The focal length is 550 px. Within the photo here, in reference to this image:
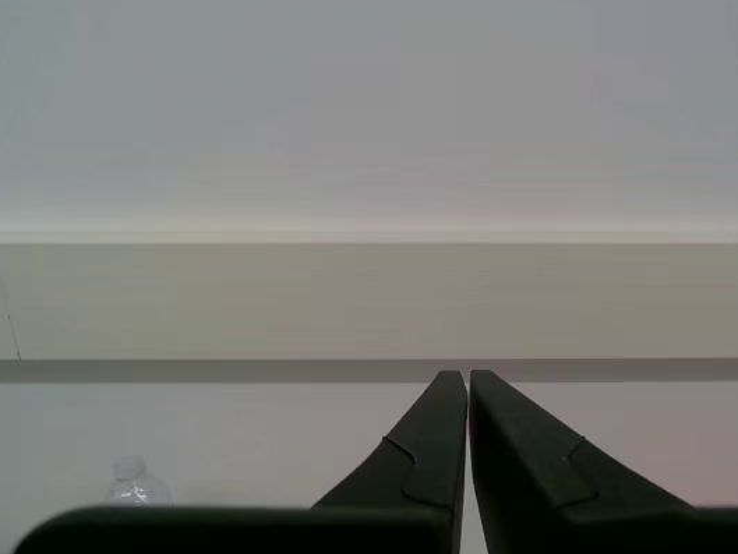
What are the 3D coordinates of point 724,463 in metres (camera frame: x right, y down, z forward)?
(0.327, 0.172, 0.465)

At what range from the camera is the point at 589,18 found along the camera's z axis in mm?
394

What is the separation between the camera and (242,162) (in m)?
0.441

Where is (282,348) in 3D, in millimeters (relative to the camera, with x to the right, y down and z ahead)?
(-73, 61, 469)

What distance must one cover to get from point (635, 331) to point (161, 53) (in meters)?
0.434

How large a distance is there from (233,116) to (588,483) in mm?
420

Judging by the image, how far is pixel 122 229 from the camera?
46.1 centimetres

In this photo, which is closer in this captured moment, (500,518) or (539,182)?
(500,518)

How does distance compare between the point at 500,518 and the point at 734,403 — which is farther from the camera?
the point at 734,403

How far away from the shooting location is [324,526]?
3.4cm

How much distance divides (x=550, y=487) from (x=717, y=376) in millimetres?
475

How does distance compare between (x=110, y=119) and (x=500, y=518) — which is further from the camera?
(x=110, y=119)

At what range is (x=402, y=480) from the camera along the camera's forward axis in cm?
6.1

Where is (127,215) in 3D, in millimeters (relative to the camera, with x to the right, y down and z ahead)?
(-194, -49, 458)

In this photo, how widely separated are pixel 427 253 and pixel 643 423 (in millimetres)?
244

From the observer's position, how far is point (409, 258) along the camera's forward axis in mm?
439

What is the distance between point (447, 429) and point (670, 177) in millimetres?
427

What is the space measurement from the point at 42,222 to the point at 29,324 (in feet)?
0.287

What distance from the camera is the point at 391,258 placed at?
0.440m

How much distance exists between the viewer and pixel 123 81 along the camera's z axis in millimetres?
430

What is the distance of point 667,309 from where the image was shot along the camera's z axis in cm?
42.9
